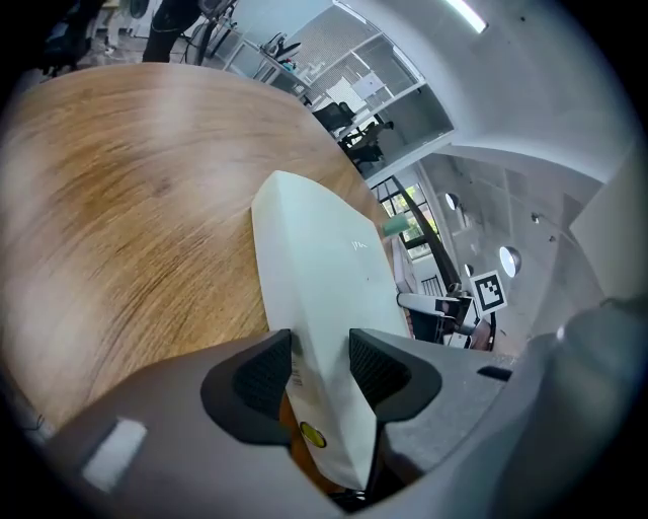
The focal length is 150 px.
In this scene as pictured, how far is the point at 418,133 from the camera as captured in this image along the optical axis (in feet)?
11.433

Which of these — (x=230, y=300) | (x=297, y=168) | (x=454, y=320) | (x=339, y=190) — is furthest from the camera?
(x=339, y=190)

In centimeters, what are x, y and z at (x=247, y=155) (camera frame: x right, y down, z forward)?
(-11.4, -15.4, 19.5)

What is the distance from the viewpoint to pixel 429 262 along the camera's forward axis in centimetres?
627.0

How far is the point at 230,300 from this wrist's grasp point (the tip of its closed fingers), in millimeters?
92

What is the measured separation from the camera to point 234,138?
183 millimetres

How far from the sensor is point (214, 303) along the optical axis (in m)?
0.110

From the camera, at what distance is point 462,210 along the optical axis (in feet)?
12.004

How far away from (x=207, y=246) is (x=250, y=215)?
6.6cm

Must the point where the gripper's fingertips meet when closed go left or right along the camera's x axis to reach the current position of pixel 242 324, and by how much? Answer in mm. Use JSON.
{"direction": "left", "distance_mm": 79}

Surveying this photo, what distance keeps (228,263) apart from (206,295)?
0.037 m

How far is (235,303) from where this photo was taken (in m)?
0.124

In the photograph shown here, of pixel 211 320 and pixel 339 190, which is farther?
pixel 339 190

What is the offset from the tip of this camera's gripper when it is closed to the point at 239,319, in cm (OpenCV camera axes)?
(-8.2, 0.3, 1.1)

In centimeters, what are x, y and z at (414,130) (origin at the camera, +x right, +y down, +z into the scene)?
(284.8, -390.9, 348.1)

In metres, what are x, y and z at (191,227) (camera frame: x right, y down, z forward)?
(-0.118, -0.027, 0.113)

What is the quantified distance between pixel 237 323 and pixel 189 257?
0.070 meters

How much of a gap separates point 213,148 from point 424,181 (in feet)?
20.650

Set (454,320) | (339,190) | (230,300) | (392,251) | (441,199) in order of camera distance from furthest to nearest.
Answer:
1. (441,199)
2. (392,251)
3. (339,190)
4. (454,320)
5. (230,300)

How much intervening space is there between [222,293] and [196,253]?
41 millimetres

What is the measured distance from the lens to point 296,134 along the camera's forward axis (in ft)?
1.172

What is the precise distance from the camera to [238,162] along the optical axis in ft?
0.582

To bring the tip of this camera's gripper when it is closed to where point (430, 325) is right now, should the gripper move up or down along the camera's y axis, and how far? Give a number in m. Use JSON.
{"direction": "down", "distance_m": 0.078}

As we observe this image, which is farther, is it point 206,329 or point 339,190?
point 339,190

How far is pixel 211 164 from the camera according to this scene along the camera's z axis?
0.144 metres

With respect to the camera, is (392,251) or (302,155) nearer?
(302,155)
